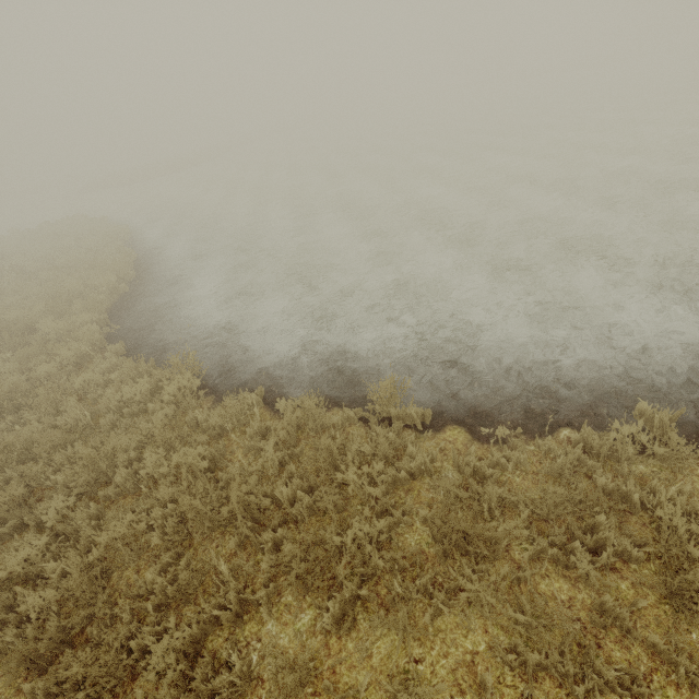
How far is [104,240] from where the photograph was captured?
53.8 ft

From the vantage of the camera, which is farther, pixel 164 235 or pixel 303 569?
pixel 164 235

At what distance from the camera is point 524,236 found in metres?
9.98

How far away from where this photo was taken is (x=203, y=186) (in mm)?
28906

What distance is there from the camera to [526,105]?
3447 cm

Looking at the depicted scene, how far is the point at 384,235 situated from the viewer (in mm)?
12117

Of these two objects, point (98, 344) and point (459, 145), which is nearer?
point (98, 344)

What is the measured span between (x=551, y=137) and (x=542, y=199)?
11.9m

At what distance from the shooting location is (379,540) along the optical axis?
365 centimetres

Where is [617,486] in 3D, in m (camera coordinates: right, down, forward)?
(2.83, 1.44, 3.68)

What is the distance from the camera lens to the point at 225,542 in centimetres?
421

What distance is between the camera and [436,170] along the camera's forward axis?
1862 centimetres

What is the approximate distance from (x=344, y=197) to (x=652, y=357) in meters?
15.2

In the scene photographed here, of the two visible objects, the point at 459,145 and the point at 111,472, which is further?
the point at 459,145

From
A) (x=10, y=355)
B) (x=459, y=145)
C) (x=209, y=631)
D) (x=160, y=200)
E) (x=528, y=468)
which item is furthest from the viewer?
(x=160, y=200)

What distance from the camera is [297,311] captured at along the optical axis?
8758 millimetres

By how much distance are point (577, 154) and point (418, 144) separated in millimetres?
14021

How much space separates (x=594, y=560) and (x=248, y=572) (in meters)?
3.47

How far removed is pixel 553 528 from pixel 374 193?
16360 millimetres

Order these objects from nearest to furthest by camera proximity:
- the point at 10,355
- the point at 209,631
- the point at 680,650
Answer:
the point at 680,650 < the point at 209,631 < the point at 10,355
